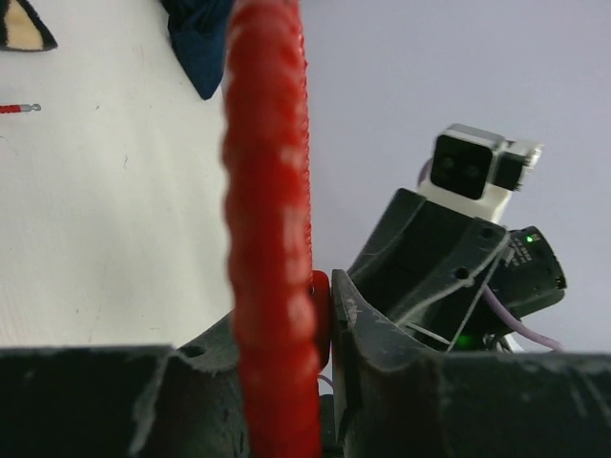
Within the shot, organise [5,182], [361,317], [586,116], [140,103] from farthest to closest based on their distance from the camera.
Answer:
1. [586,116]
2. [140,103]
3. [5,182]
4. [361,317]

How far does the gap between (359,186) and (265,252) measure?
0.719 meters

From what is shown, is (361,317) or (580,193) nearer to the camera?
(361,317)

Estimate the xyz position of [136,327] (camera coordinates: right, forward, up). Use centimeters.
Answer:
(-16.4, 34.8, -9.4)

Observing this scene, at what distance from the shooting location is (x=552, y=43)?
691mm

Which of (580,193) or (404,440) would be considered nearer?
(404,440)

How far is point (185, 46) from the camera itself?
0.559m

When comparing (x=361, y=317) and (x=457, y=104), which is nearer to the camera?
(x=361, y=317)

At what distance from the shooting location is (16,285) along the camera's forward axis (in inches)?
9.71

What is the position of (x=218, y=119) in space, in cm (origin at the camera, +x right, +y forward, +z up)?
(-17.1, 68.0, 19.9)

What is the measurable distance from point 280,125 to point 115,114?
1.324 ft

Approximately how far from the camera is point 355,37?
75.2 cm

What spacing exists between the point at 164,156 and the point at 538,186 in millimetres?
666

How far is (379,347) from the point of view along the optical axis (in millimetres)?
75

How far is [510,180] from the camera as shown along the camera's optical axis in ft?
0.789

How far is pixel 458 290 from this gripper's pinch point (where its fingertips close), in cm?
11.7

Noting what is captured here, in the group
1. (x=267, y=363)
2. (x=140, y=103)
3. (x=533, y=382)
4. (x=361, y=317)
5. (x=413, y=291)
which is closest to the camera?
(x=533, y=382)

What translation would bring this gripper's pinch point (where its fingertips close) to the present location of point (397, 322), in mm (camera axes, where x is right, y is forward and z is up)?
(44, 31, -27)

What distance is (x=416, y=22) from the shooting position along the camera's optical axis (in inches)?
28.74

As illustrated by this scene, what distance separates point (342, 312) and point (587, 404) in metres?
0.070

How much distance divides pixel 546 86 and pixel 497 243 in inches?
25.52

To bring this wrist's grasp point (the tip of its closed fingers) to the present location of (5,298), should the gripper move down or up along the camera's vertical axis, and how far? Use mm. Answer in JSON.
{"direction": "down", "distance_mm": 26}

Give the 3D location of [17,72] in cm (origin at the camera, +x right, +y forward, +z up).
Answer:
(-22.8, 28.6, 12.1)

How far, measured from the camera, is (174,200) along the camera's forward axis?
46.7cm

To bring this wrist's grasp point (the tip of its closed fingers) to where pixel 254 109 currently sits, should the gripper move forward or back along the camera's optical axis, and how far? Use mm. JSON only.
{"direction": "back", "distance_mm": 91}

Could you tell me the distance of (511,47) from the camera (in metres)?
0.703

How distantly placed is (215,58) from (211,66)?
1.3cm
